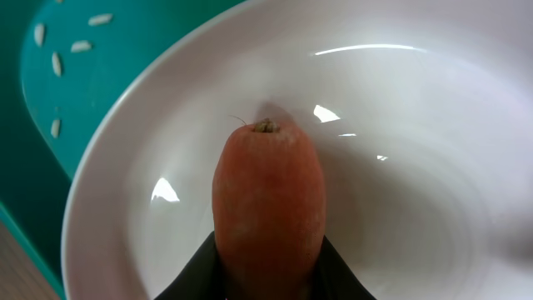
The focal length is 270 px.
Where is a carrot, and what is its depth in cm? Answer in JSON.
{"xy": [269, 190], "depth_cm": 6.9}
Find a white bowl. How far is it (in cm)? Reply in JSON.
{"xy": [398, 76], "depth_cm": 8.2}
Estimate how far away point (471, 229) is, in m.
0.097
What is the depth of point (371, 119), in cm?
8.5
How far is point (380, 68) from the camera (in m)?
0.082
